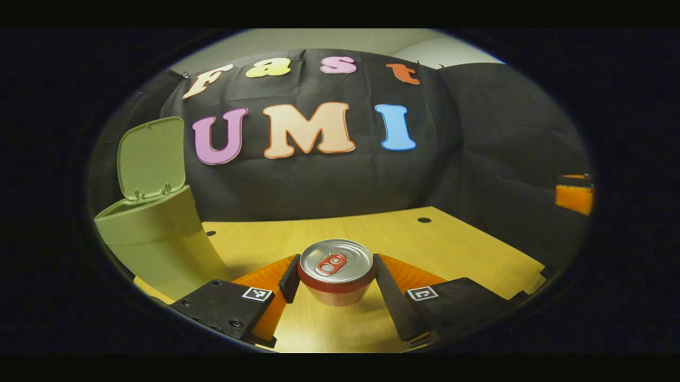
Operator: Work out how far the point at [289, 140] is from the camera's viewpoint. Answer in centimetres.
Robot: Depth: 60.8 cm.
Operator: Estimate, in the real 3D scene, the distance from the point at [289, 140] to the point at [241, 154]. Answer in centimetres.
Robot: approx 21.3 cm
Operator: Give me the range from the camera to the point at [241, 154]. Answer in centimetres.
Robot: Somewhere near 58.8 cm.
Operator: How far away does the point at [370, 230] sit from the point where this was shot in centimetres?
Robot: Maybe 60.9 cm.
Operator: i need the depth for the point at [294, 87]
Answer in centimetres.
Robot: 58.9 cm.
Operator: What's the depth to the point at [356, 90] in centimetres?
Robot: About 62.9 cm.
